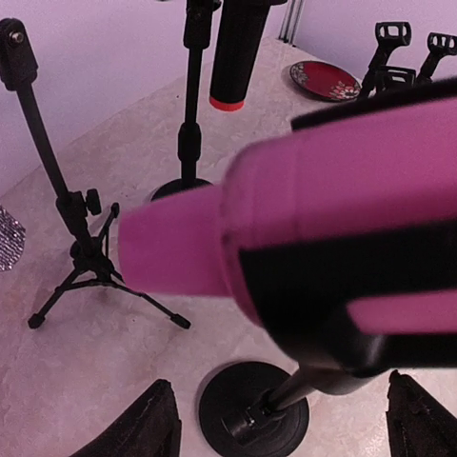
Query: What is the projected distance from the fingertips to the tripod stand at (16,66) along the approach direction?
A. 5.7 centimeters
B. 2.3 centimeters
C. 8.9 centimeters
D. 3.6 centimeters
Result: C
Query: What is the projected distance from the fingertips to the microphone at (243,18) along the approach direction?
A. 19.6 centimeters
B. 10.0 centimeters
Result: A
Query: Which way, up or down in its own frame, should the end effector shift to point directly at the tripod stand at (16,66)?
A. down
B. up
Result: B
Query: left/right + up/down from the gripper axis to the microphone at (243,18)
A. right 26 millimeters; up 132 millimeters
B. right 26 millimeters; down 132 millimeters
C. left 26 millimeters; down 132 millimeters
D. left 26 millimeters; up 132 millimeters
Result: D
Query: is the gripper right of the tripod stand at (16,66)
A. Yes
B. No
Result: A
